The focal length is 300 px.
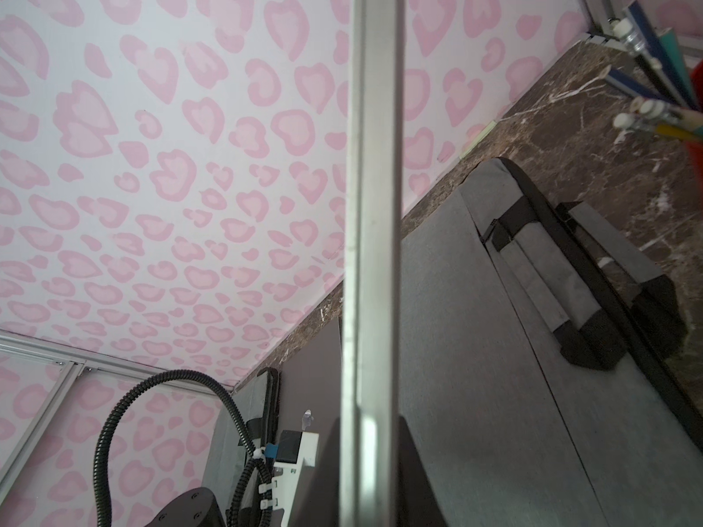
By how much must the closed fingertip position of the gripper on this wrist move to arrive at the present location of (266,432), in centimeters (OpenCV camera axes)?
(-17.6, 27.1, 51.5)

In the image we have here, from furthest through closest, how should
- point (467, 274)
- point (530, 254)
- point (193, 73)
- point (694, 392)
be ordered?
point (193, 73), point (467, 274), point (530, 254), point (694, 392)

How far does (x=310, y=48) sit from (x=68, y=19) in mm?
310

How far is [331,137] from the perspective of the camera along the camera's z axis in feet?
1.675

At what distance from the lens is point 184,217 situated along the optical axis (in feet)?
1.936

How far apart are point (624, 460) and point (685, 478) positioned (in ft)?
0.105

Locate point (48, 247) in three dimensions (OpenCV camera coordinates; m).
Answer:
(-0.600, -0.031, 0.610)

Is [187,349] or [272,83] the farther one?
[187,349]

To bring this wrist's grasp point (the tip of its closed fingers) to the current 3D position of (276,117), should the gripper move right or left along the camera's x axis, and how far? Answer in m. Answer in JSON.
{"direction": "left", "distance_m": 0.125}

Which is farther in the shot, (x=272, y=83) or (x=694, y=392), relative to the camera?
(x=272, y=83)

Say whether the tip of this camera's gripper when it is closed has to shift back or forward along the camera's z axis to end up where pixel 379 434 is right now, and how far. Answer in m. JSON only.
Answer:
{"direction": "back", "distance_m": 0.040}

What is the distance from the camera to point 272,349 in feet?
2.841

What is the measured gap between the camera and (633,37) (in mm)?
159

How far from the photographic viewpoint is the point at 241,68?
0.443 m

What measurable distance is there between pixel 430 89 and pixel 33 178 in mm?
683

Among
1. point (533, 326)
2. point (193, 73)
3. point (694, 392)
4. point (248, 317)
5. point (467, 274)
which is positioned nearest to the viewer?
point (694, 392)

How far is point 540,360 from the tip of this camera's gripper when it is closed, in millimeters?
239

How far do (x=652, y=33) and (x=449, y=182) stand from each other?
35.0cm

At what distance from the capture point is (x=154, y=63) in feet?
1.423

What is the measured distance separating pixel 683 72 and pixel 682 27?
326 mm

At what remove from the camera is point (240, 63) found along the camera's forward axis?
0.439 meters

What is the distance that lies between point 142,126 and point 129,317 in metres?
0.474

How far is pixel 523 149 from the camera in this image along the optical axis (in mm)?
407

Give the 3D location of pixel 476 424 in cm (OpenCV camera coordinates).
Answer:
(12.4, 14.8, 28.5)

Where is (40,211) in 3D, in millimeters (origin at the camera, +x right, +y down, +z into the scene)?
(-568, -89, 564)

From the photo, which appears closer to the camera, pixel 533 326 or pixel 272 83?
pixel 533 326

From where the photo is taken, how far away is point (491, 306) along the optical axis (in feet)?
1.045
